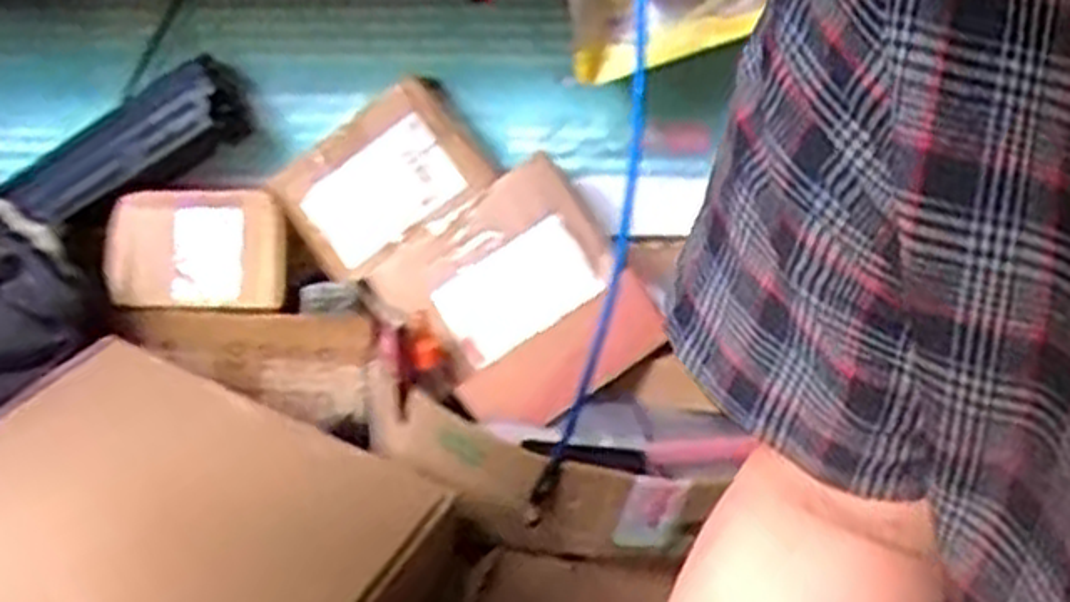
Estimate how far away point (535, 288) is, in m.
0.914
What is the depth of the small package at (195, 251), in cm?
96.9
